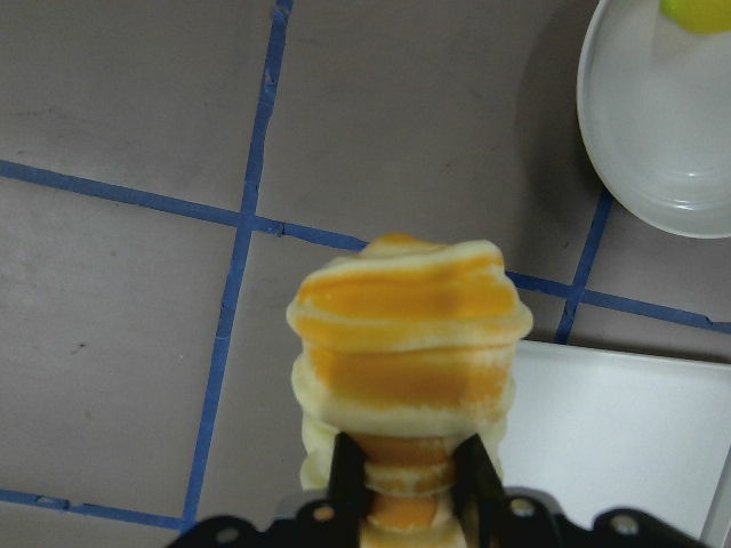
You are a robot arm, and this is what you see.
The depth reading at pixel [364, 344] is 13.8cm.
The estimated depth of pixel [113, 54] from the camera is 32.7cm.
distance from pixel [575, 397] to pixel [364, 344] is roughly 31.4cm
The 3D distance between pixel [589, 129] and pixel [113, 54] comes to 30.2cm.
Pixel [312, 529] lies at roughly 10.8cm from the camera.
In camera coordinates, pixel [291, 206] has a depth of 35.5cm.
